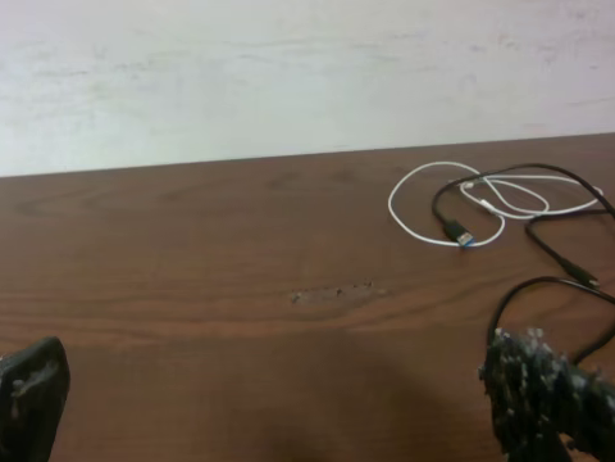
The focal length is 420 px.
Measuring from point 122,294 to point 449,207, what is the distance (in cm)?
35.5

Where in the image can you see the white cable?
(391, 200)

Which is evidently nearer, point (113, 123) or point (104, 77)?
point (104, 77)

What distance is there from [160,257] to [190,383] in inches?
6.45

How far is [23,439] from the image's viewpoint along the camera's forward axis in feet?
0.25

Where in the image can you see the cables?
(456,232)

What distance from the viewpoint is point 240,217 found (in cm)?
47.3

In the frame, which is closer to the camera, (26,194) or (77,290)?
(77,290)

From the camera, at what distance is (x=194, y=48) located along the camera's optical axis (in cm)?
52.5

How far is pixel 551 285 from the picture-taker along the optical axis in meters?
0.37

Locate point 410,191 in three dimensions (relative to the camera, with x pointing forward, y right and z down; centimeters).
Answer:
(51.1, 12.2, -4.7)

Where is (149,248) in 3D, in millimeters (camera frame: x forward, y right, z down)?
(426, -168, 18)

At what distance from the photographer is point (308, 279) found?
0.38 m

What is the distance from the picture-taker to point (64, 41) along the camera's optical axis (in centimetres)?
50.3

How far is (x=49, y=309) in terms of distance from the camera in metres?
0.35

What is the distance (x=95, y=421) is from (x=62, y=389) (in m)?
0.21

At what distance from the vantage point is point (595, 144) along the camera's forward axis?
2.011 feet

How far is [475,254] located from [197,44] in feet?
1.36

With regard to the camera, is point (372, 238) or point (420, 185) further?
point (420, 185)
